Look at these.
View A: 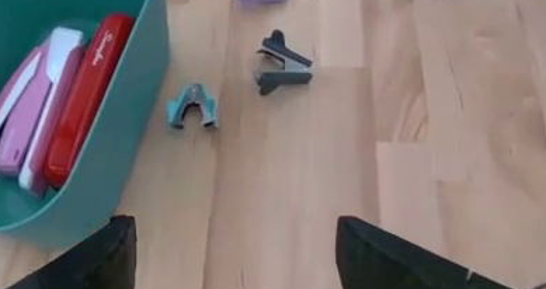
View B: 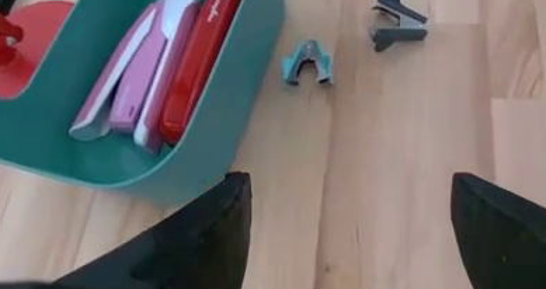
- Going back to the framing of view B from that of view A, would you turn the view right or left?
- Left
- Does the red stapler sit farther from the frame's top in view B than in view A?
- No
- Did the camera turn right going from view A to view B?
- No
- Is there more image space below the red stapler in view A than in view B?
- No
